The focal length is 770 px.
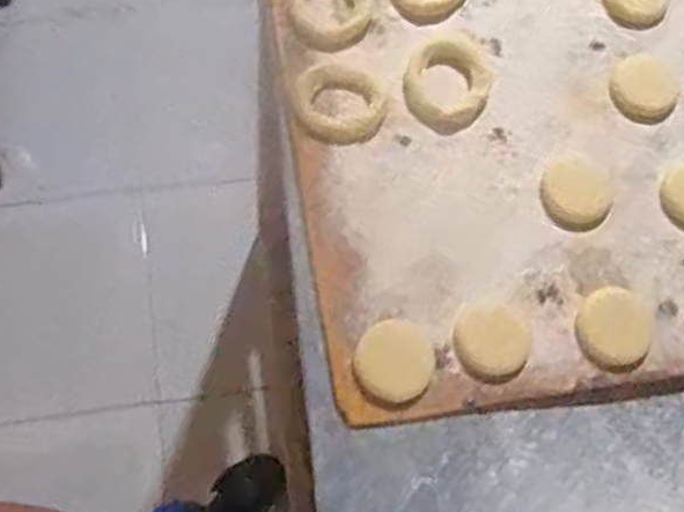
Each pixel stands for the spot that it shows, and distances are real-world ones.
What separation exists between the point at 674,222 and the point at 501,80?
0.149 m

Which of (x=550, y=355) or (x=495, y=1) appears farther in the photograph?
(x=495, y=1)

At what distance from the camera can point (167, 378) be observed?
4.781 feet

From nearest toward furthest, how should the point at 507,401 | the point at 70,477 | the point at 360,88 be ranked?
1. the point at 507,401
2. the point at 360,88
3. the point at 70,477

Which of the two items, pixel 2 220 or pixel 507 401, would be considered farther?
pixel 2 220

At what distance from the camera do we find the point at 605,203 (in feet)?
1.695

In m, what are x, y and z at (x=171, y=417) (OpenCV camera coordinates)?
(-0.307, 0.292, 1.393)

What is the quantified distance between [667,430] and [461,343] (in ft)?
0.449

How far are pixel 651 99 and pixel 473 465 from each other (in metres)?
0.280

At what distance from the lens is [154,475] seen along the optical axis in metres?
1.365

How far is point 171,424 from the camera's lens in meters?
1.390

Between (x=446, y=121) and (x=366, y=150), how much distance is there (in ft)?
0.194

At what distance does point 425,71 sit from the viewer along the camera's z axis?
1.753 feet

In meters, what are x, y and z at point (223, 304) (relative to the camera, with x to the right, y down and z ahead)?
(-0.223, 0.092, 1.460)

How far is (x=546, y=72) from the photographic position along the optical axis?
545mm

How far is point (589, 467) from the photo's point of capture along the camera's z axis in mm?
473

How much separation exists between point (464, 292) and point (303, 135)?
14.8cm

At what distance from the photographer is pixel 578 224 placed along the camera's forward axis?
0.512 metres

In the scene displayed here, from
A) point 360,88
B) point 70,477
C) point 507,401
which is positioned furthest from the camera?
point 70,477

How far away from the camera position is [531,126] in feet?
1.745

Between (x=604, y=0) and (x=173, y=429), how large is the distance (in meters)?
1.081

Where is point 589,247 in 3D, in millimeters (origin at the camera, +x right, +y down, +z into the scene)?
(161, -5, 509)
